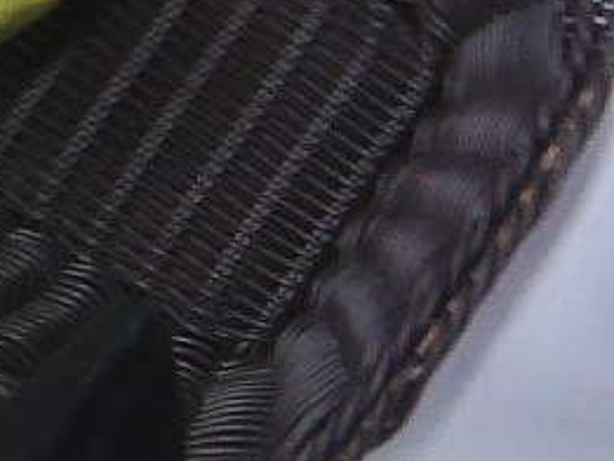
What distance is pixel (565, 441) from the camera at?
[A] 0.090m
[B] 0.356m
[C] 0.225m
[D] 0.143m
B
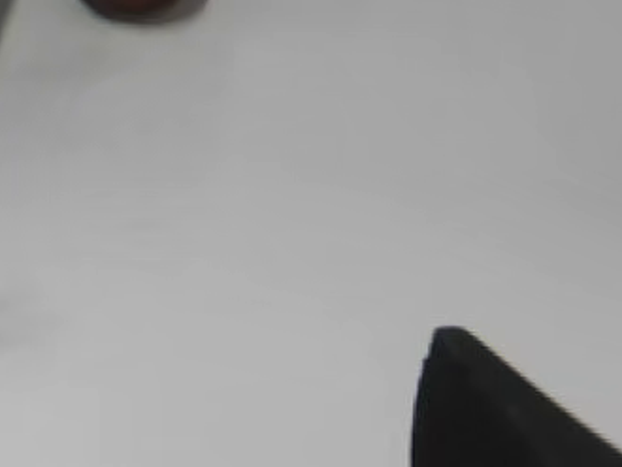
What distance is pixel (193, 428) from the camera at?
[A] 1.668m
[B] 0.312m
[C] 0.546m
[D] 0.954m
B
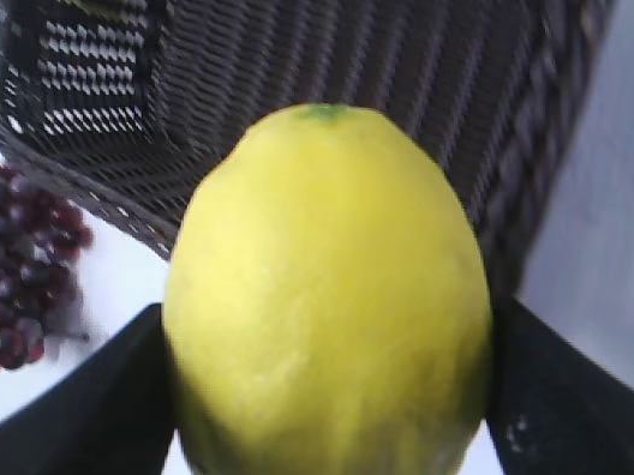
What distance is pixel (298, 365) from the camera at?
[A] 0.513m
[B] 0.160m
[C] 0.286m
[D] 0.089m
D
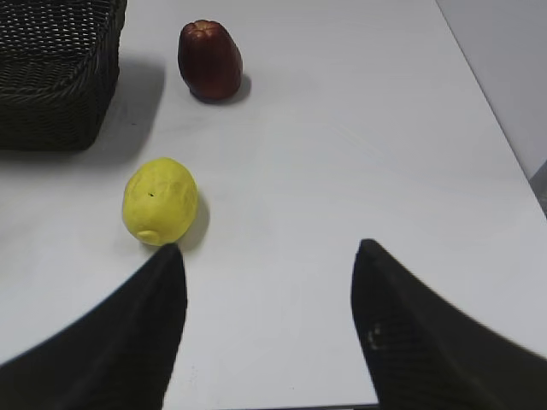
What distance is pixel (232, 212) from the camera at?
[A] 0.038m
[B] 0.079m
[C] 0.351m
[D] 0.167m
C
